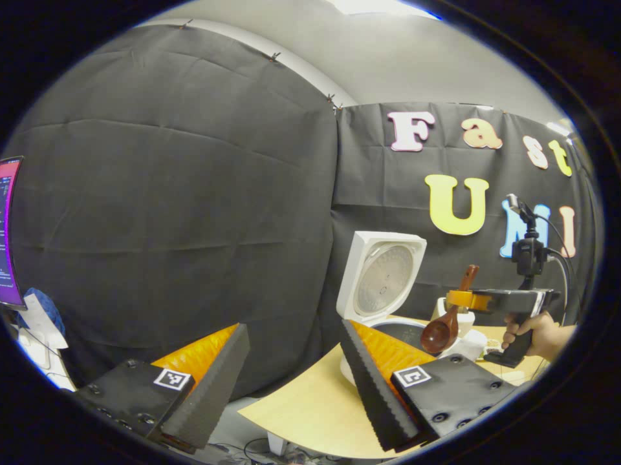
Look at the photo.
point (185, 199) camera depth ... 527 millimeters
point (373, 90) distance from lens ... 2292 millimeters
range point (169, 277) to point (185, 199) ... 274 millimeters
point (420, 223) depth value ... 954 millimeters
